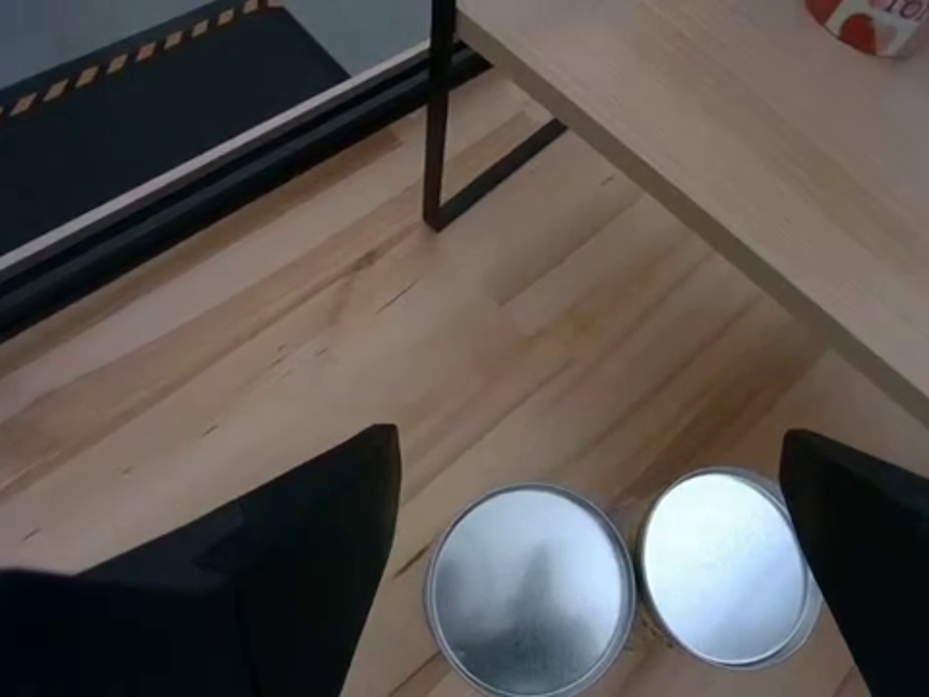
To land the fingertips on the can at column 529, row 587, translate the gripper 2 cm to the left, 9 cm down and 7 cm forward.
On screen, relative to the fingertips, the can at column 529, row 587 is lower.
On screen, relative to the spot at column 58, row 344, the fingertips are lower.
